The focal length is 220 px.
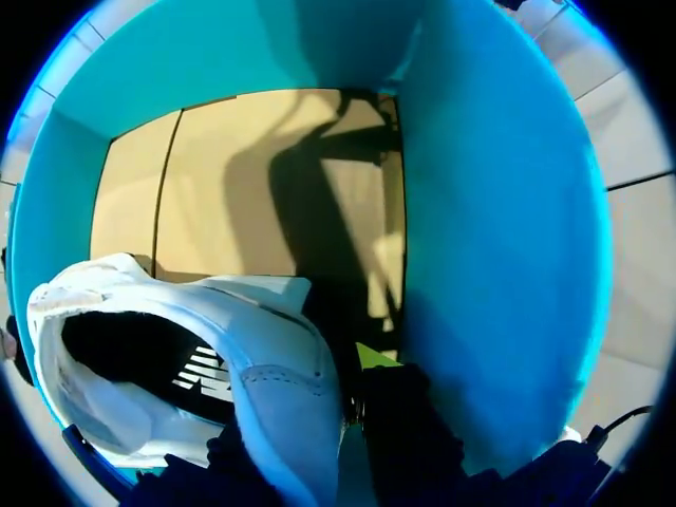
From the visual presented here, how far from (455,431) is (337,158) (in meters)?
0.183

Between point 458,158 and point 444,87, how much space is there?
44 mm

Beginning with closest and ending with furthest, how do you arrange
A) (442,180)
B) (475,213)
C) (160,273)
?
1. (475,213)
2. (442,180)
3. (160,273)

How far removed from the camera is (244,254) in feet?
0.500

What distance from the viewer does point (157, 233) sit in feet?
0.495

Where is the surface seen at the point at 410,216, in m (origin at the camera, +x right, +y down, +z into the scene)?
(0.051, -0.029, 0.146)

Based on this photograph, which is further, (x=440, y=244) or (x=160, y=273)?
(x=160, y=273)

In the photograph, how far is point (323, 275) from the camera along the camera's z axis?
0.503ft

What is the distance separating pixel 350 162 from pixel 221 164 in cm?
10.4

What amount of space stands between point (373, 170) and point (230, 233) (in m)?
0.116

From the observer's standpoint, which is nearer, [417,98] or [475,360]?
[475,360]

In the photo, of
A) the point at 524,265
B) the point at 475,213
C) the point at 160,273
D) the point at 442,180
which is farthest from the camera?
the point at 160,273

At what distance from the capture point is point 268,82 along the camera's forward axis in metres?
0.145

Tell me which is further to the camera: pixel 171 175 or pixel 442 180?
pixel 171 175

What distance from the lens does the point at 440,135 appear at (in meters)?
0.094

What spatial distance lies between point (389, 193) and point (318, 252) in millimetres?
67

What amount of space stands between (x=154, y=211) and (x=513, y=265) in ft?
0.803

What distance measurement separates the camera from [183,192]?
0.152 m

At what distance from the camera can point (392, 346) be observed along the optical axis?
0.153 m

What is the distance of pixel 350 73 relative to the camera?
137 millimetres

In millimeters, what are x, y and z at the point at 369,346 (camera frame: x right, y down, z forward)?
(24, 64, 153)

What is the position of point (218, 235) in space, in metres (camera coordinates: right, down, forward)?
(-0.089, -0.018, 0.152)

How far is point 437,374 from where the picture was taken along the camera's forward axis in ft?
0.306
